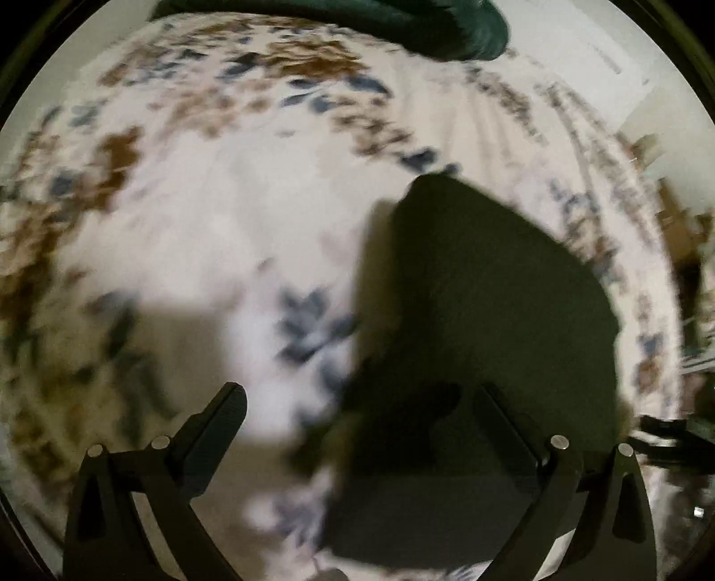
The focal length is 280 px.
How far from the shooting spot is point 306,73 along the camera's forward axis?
0.711ft

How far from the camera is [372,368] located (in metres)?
0.157

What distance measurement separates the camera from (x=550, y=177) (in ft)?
0.905

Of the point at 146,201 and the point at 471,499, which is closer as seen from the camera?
the point at 471,499

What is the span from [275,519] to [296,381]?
0.291 ft

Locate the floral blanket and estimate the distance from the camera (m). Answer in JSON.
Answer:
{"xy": [223, 233], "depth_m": 0.157}

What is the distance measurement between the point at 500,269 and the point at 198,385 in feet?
0.633

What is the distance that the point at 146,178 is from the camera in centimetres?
15.0

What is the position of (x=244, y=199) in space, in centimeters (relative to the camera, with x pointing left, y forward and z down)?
(7.9, 16.7, -7.1)

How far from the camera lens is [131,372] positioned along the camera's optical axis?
11.9 cm

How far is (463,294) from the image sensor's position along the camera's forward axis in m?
0.147

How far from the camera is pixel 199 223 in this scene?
0.508 feet

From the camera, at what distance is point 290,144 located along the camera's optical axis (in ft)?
0.615

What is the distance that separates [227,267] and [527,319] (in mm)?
188

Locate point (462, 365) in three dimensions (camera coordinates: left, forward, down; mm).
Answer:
(-55, 136, 33)

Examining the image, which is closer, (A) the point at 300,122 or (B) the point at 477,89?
(A) the point at 300,122

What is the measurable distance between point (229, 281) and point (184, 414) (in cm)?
8.5

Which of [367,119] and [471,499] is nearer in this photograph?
[471,499]
